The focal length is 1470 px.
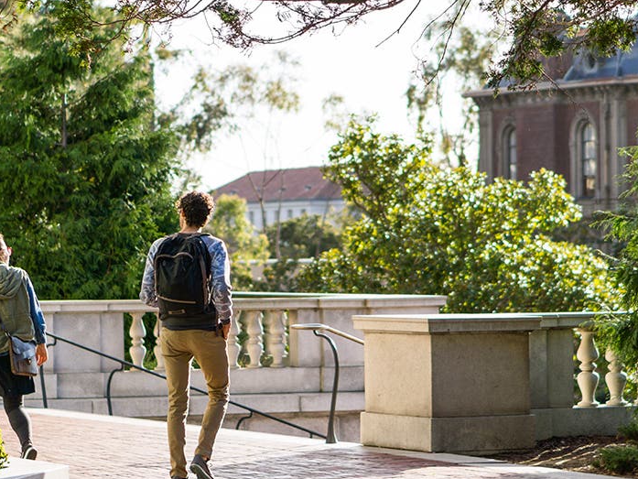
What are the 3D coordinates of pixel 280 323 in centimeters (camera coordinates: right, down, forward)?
(-45, 98, 1703)

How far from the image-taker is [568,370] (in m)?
13.2

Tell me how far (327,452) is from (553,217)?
15.0 meters

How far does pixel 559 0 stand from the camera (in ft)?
37.5

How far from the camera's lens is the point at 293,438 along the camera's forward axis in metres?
13.0

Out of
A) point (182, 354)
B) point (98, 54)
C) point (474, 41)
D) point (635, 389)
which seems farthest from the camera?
point (474, 41)

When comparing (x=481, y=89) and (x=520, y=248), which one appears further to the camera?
(x=481, y=89)

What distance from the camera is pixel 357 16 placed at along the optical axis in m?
10.7

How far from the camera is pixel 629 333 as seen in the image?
1221 centimetres

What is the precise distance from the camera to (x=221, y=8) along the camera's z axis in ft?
35.0

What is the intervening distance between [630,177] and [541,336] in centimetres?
160

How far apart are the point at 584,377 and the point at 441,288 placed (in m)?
11.5

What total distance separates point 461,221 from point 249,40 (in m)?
15.3

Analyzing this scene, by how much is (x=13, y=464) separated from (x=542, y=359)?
18.4 feet

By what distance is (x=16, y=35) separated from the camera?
3062 centimetres

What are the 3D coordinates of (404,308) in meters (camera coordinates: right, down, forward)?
(1.01, 0.82, 17.40)

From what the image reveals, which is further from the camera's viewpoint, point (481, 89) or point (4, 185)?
point (481, 89)

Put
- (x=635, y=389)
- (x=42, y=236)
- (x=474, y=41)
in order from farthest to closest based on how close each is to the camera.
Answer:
(x=474, y=41)
(x=42, y=236)
(x=635, y=389)

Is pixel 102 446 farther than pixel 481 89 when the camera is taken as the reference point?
No

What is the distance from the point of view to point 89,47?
1088 centimetres

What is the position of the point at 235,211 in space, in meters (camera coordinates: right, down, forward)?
(-4.15, -1.41, 73.01)

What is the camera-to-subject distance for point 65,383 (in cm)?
1666

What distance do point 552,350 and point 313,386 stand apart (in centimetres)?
478
